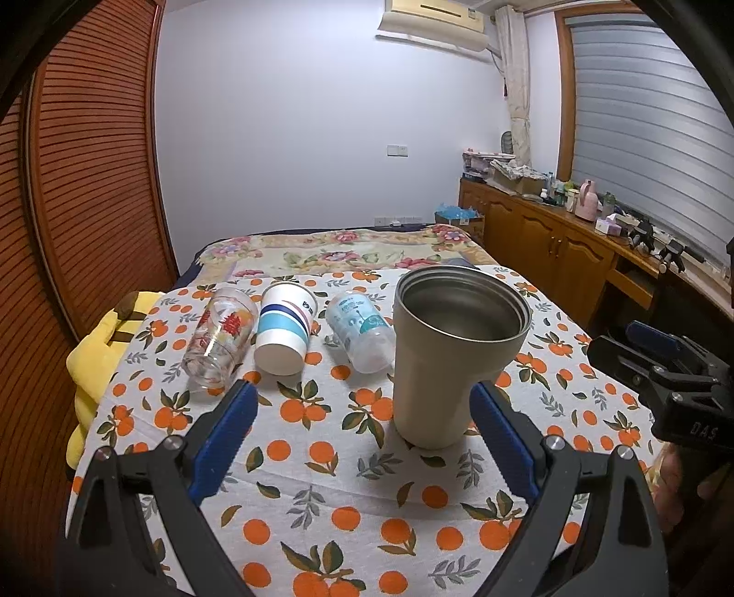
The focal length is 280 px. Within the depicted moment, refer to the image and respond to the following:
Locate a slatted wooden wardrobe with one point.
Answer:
[83, 184]

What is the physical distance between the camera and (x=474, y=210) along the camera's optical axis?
200.6cm

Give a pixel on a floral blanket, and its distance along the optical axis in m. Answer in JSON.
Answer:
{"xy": [344, 248], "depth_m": 1.284}

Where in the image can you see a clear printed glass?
(220, 340)

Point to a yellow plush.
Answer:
(101,358)

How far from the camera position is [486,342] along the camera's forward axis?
135mm

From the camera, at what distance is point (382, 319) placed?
11.29 inches

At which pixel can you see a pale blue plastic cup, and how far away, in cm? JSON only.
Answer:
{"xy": [363, 331], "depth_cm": 27.1}

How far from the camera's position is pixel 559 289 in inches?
52.98

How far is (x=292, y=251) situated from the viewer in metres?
1.25

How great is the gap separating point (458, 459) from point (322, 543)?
0.429ft

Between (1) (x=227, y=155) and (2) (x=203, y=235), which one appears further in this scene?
(2) (x=203, y=235)

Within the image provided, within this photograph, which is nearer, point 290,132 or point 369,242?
point 369,242

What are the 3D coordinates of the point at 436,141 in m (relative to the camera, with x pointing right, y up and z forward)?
(0.594, 1.367, 2.013)

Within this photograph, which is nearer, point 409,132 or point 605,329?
point 605,329

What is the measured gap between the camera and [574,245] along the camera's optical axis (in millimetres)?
1186

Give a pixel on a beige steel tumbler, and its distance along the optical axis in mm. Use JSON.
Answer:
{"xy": [441, 368], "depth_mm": 153}

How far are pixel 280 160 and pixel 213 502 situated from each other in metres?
2.17

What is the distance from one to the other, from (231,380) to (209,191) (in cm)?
213.3

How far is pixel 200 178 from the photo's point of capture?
175.8 cm

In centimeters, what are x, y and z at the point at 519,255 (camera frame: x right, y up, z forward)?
(102.3, 32.8, 164.5)

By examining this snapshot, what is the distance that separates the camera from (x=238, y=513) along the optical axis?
0.15 m

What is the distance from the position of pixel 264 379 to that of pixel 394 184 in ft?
7.20
